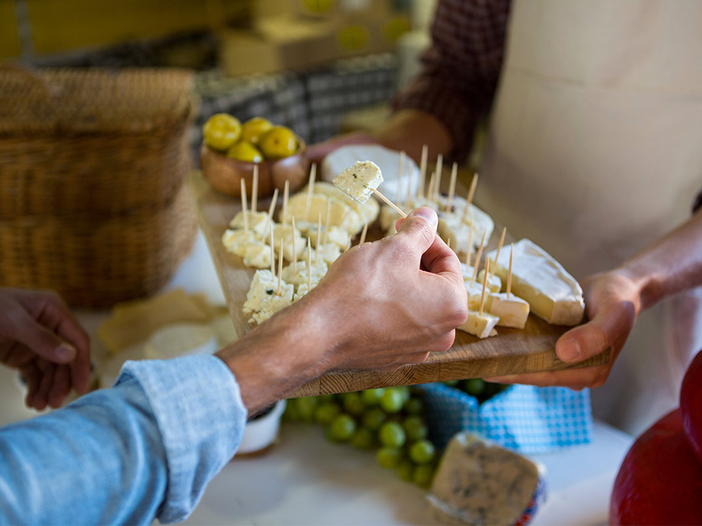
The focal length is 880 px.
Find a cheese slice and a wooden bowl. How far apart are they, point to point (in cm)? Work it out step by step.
Cheese slice: pixel (542, 284), depth ≈ 75.0 cm
Wooden bowl: pixel (268, 172), depth ≈ 88.1 cm
Gap across the image ≈ 27.0 cm
Depth gap = 88.1 - 75.0 = 13.1 cm
Distance = √(gap across the image² + depth gap²) = √(27.0² + 13.1²) = 30.0 cm
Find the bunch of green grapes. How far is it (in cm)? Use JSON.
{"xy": [377, 426], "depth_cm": 84.3}
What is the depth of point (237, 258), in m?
0.799
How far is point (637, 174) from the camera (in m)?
0.934
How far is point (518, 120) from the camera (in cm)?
102.6
